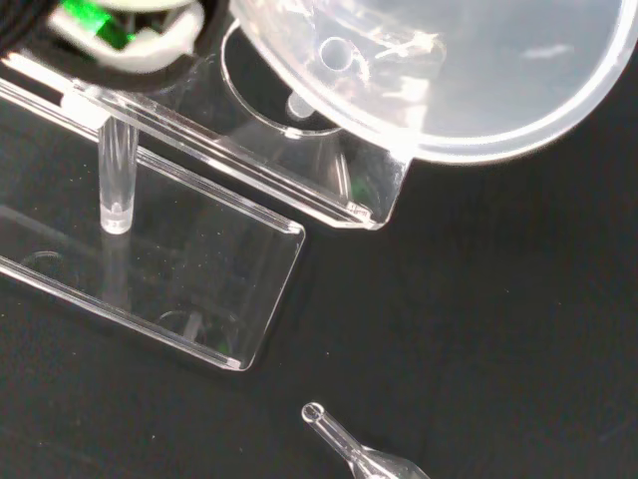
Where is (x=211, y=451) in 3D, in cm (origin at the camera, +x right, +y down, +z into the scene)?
(-5.7, 10.9, 31.7)

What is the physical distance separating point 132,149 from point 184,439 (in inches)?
5.97

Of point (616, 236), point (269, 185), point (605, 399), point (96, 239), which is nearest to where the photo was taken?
point (269, 185)

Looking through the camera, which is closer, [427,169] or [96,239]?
[96,239]

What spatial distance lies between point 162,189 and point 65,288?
3.10 inches

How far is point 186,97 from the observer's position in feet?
0.568

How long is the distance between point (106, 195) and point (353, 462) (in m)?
0.192

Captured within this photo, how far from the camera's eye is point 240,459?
1.051 feet

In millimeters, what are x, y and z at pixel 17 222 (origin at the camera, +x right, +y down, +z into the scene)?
(-163, -10, 329)

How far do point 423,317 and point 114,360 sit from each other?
0.184 metres

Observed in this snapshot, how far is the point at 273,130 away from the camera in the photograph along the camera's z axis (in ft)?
0.587

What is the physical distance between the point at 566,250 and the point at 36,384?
34.9 cm

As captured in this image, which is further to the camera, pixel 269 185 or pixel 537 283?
pixel 537 283

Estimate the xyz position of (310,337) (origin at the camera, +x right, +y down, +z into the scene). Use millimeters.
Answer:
(-7, 57, 356)

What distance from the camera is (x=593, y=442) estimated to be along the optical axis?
0.389 metres

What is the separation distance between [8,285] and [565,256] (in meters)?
0.356

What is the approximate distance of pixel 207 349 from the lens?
335 millimetres

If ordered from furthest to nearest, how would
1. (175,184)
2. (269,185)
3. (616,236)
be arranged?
(616,236) > (175,184) > (269,185)

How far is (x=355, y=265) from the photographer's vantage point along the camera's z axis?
1.253 ft

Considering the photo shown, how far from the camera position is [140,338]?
32.6cm

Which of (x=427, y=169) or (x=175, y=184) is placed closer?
(x=175, y=184)

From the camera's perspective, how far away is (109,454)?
0.303 meters

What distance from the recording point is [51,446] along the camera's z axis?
296mm
